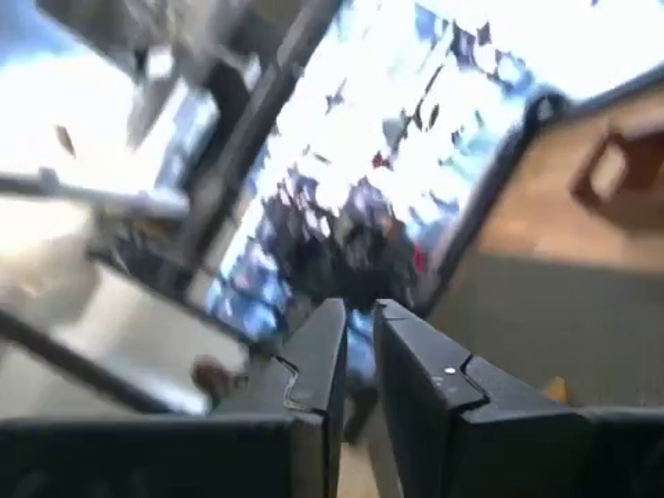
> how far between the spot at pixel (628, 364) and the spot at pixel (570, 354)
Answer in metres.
0.06 m
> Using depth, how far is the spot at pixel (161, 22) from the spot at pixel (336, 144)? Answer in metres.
1.67 m
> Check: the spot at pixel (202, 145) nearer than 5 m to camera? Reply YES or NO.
YES
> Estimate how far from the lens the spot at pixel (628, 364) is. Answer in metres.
0.32 m
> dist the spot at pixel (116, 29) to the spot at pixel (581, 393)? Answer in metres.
3.18 m
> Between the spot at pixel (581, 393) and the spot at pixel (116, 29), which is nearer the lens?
the spot at pixel (581, 393)
